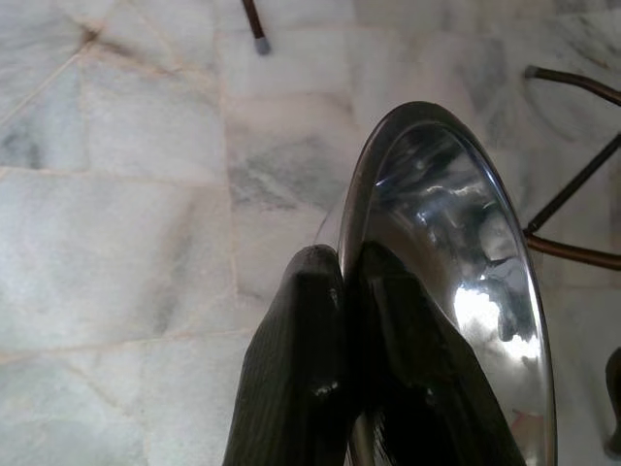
(1) Which is farther away in this picture, the surface at (166, 83) or the surface at (398, 114)?
Solution: the surface at (166, 83)
(2) Which is farther away in this picture, the surface at (289, 29) or the surface at (101, 172)?
Solution: the surface at (289, 29)
(3) Which is farther away in this picture, the surface at (248, 301) or the surface at (481, 188)?
Solution: the surface at (248, 301)
(4) depth of the surface at (207, 256)
Answer in mm. Roughly is fine.
Solution: 666 millimetres
